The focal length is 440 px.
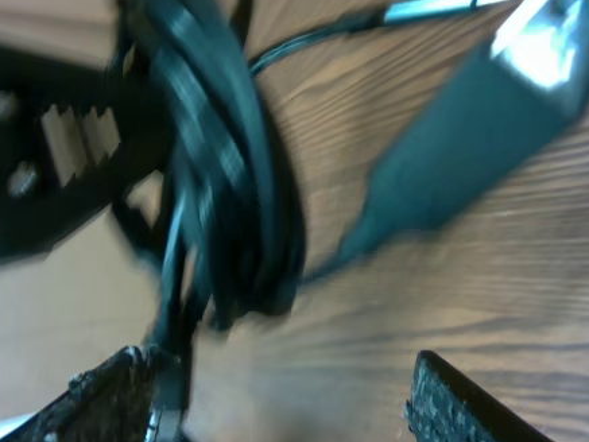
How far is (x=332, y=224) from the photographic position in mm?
314

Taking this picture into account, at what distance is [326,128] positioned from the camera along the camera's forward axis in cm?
30.6

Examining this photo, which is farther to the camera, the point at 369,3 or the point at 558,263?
the point at 369,3

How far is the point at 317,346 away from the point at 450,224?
0.564ft

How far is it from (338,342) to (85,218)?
232mm

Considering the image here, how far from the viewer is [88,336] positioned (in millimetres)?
837

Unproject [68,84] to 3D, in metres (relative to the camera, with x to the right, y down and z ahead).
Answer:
(-0.067, -0.041, 0.128)

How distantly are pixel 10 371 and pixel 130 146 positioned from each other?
0.834 metres

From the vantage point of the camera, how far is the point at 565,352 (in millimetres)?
180

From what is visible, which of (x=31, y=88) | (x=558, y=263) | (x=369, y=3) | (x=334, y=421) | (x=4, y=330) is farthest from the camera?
(x=4, y=330)

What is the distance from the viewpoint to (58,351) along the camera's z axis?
2.656 feet

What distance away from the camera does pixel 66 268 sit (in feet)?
2.719

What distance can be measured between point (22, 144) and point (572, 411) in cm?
22.2

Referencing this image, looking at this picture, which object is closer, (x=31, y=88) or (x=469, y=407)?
(x=469, y=407)

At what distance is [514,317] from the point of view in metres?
0.198

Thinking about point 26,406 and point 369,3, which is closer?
point 369,3

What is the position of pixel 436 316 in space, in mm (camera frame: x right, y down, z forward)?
(76, 51, 238)

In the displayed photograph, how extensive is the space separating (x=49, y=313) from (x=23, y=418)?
186 mm

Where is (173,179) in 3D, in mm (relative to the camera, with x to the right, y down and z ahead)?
(-40, -14, 145)

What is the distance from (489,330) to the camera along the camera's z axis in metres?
0.210

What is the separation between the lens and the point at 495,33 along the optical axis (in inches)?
7.41

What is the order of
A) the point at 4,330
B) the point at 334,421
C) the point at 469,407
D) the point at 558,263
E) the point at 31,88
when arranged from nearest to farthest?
the point at 469,407, the point at 31,88, the point at 558,263, the point at 334,421, the point at 4,330

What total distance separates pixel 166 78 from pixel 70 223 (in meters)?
0.054
